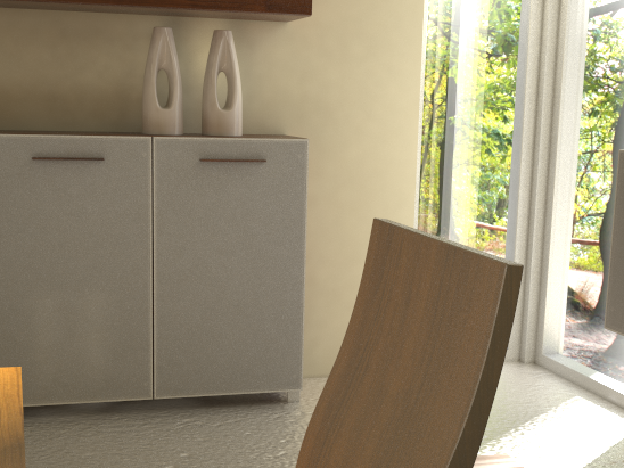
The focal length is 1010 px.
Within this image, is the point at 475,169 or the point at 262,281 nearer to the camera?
the point at 262,281

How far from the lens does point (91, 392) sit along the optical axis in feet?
12.0

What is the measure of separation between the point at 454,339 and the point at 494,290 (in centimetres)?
8

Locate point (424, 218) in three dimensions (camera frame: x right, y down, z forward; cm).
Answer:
(49, -7, 444)

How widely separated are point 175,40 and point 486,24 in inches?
53.8

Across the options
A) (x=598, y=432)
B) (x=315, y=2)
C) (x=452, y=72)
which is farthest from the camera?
(x=452, y=72)

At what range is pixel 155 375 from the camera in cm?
372

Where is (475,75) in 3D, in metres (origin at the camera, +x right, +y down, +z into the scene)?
(0.71, -0.68, 4.42)

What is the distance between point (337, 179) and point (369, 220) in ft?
0.73

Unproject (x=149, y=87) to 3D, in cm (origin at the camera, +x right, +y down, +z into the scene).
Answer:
(-59, -53, 371)

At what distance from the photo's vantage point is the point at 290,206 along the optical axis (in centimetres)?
378

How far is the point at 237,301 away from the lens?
3768 mm

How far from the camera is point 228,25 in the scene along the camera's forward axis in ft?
13.0

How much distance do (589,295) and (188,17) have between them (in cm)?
198

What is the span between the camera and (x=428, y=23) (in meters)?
4.32

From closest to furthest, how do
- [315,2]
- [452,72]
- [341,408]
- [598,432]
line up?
[341,408]
[598,432]
[315,2]
[452,72]

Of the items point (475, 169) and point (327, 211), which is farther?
point (475, 169)

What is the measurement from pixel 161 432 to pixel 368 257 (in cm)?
244

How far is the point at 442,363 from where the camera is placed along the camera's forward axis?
3.25 feet

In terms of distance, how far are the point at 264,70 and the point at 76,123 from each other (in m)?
0.76

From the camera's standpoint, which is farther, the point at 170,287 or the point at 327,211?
the point at 327,211

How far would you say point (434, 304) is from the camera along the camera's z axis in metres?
1.04

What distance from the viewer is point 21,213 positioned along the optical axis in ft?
11.5
